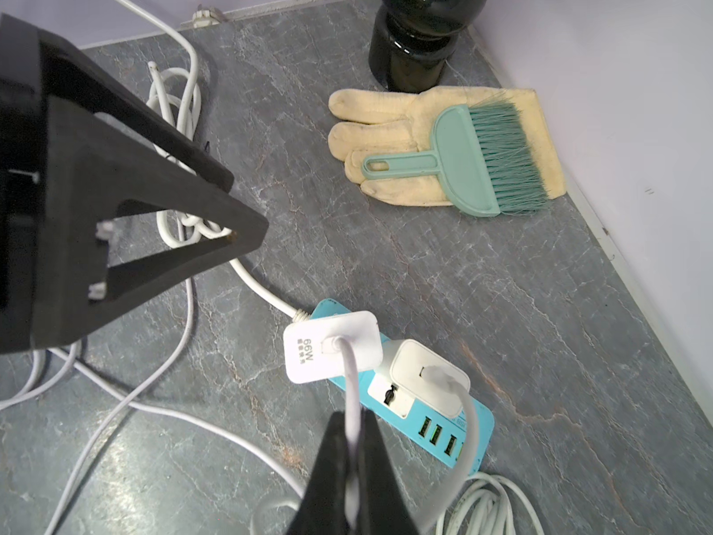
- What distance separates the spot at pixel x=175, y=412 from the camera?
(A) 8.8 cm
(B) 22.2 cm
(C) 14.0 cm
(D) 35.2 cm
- B
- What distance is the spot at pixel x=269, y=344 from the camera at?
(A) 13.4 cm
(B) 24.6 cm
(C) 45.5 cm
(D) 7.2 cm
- B
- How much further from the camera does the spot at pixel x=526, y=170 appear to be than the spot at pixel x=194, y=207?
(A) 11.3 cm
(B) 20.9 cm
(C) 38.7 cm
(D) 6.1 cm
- B
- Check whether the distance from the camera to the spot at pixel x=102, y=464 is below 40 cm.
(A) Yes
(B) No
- A
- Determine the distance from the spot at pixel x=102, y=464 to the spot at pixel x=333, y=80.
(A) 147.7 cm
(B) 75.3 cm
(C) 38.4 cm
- C
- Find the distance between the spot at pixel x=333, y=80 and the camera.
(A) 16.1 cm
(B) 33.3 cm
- B
